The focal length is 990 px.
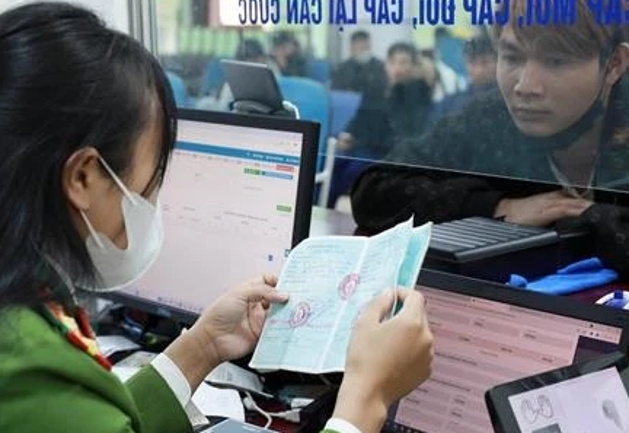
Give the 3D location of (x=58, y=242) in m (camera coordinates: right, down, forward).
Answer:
(-0.21, 0.02, 0.83)

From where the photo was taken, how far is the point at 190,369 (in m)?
1.17

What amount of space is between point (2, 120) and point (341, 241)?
48 cm

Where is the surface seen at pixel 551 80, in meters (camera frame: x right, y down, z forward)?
(0.38, -0.22, 1.57)

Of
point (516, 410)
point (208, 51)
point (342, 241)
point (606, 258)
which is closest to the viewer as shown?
point (516, 410)

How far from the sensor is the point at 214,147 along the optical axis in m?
1.49

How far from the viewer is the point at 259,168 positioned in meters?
1.43

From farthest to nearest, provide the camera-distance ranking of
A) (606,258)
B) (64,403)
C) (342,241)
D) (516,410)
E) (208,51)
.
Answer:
(208,51), (606,258), (342,241), (516,410), (64,403)

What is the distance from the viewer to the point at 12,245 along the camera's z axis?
788mm

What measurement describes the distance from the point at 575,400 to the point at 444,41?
119 cm

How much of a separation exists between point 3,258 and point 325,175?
1602 mm

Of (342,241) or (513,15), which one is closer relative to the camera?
(342,241)

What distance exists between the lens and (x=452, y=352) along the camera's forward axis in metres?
1.17

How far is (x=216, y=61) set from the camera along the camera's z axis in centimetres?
218

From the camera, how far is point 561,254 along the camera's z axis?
139cm

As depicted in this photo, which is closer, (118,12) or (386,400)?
(386,400)

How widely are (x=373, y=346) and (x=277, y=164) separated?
1.71ft

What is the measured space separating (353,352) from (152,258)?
239mm

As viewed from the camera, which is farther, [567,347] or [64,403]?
[567,347]

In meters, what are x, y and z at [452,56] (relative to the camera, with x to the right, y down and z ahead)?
(0.29, -0.33, 2.05)

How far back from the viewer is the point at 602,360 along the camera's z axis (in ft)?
3.34

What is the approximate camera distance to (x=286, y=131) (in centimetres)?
140

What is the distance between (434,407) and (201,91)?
1.20 metres
